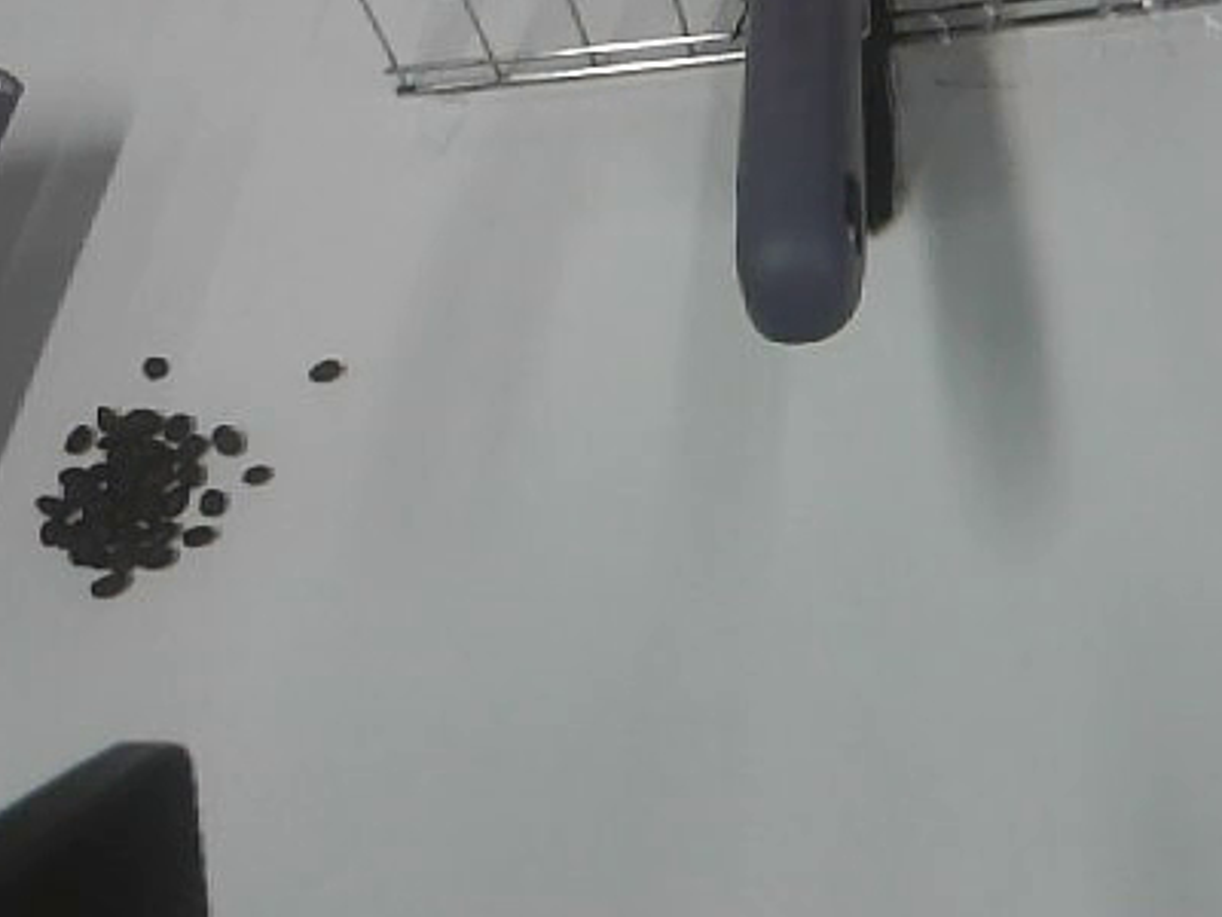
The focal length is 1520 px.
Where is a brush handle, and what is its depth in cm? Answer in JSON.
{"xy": [801, 151], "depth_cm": 33.9}
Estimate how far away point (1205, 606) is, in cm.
41.3
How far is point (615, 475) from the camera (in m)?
0.47
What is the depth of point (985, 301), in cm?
47.6
